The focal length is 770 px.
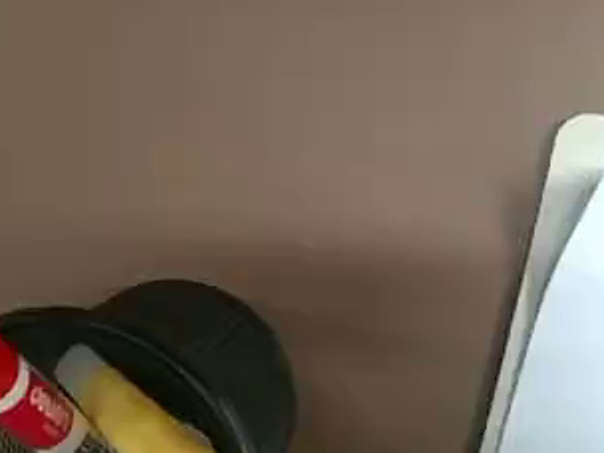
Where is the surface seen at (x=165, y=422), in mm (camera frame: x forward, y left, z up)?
(174, 32, -45)

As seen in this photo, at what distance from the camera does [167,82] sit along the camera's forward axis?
0.834 ft

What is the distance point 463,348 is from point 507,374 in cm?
1.6

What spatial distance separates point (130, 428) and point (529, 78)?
15.8 cm

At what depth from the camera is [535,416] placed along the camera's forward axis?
0.798 ft

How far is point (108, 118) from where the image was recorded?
0.26m

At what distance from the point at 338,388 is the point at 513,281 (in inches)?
2.57

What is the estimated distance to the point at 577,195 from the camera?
0.789 feet

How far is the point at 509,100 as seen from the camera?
0.800 ft

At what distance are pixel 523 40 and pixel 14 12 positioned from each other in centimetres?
16.4

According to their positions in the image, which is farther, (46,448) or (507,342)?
(507,342)

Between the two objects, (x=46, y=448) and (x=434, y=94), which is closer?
(x=46, y=448)

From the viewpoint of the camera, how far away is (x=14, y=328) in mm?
175

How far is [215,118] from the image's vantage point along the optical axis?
0.829 ft

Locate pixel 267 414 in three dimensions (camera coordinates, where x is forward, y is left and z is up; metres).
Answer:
(0.233, 0.011, -0.058)

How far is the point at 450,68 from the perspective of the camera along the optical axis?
24.6cm

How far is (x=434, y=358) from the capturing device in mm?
248

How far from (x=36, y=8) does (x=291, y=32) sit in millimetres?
85

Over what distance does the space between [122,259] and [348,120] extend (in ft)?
0.29

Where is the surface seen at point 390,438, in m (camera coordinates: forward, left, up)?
(0.250, -0.029, -0.070)
